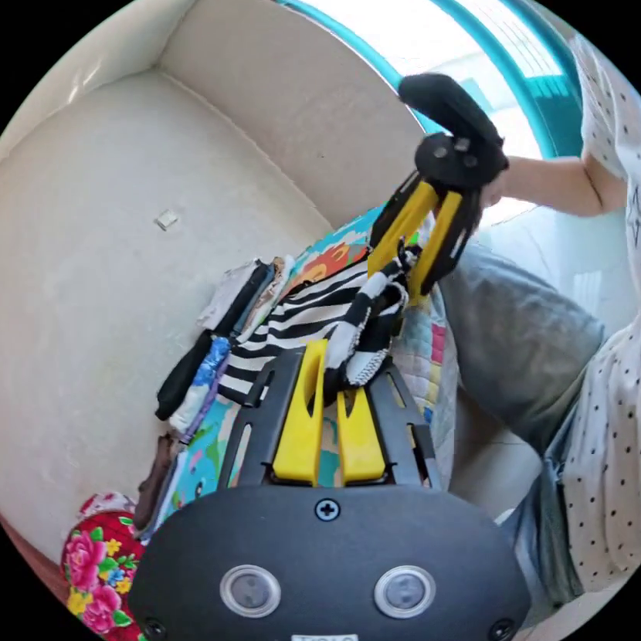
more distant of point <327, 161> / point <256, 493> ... point <327, 161>
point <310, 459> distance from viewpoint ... 2.4 inches
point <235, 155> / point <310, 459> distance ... 87.6 inches
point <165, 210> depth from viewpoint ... 44.5 inches
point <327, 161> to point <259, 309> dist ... 59.9 inches
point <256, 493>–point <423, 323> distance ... 16.2 inches
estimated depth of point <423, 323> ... 15.4 inches
